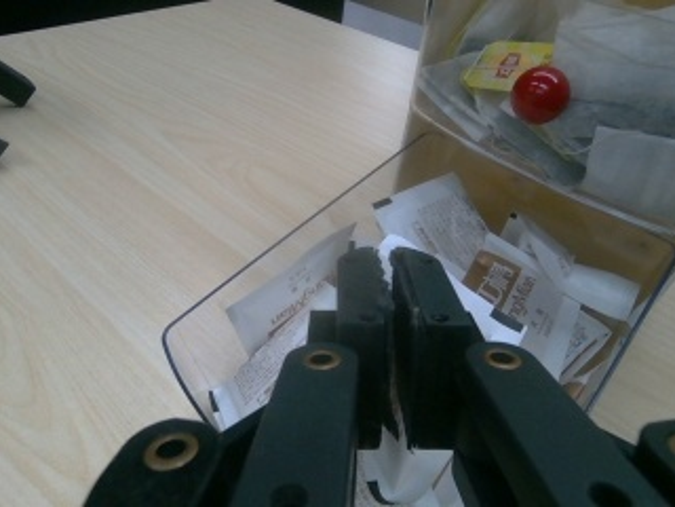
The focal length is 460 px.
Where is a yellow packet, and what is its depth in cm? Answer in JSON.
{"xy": [500, 66], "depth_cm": 16.2}
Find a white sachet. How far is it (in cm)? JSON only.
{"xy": [290, 303], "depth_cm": 19.7}
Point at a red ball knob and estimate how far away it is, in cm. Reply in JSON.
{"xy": [541, 94], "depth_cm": 13.8}
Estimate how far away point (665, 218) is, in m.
0.148
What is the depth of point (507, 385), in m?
0.064
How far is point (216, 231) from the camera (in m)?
0.285
